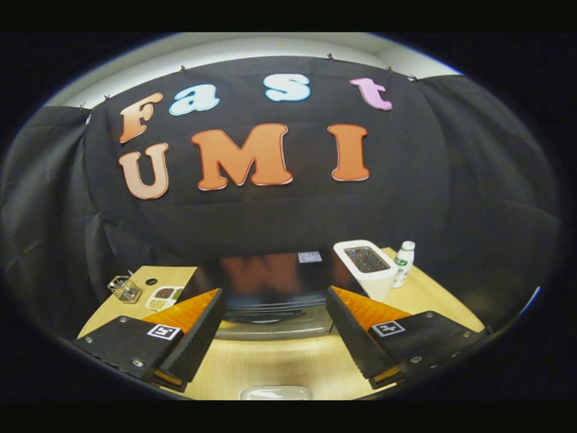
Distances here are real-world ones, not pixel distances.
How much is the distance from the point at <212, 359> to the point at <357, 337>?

0.444 m

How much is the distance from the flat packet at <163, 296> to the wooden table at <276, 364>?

0.522 m

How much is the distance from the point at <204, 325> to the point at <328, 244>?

0.821 m

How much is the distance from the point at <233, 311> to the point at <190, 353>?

0.315 m

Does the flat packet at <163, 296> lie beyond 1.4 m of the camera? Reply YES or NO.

NO

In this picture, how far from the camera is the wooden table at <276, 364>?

0.311 m

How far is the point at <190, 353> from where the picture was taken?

0.063 m

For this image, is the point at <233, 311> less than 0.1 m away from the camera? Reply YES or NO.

NO

